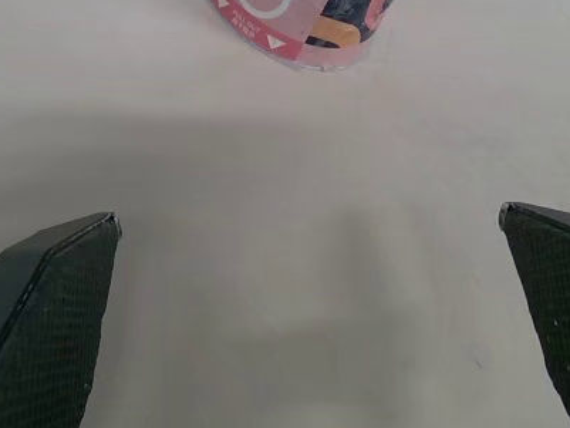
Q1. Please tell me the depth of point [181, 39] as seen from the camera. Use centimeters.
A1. Around 17.9 centimeters.

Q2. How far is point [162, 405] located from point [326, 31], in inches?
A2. I get 5.3 inches.

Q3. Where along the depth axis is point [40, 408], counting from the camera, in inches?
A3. About 2.7 inches.

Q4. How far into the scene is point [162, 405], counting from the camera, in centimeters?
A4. Estimated at 10.5 centimeters.

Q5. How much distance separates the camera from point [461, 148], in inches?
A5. 8.0 inches, roughly.

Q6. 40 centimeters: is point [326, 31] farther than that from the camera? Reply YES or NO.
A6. NO.

